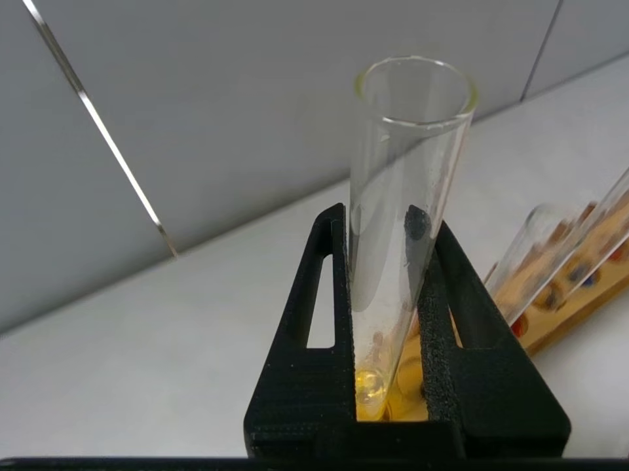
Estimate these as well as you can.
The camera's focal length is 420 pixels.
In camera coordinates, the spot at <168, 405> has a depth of 300 mm.
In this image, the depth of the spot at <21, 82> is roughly 235 mm.
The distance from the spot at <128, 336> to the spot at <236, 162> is 159 mm.
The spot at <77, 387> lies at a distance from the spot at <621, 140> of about 547 mm.
